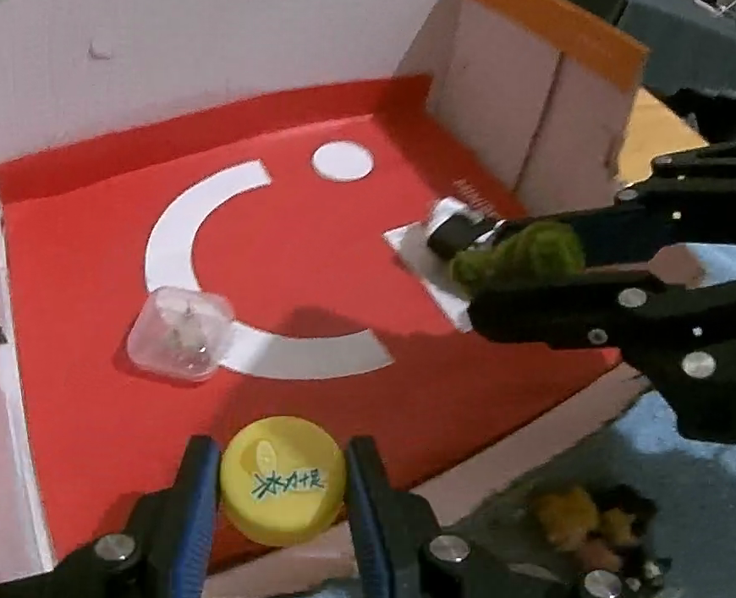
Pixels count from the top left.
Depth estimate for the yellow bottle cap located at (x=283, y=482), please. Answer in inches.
4 inches
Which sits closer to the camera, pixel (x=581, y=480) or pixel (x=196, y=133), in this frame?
pixel (x=581, y=480)
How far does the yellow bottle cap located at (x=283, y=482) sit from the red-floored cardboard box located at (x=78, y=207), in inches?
7 inches
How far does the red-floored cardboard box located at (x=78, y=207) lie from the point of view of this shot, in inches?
9 inches
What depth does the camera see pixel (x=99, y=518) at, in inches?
5 inches
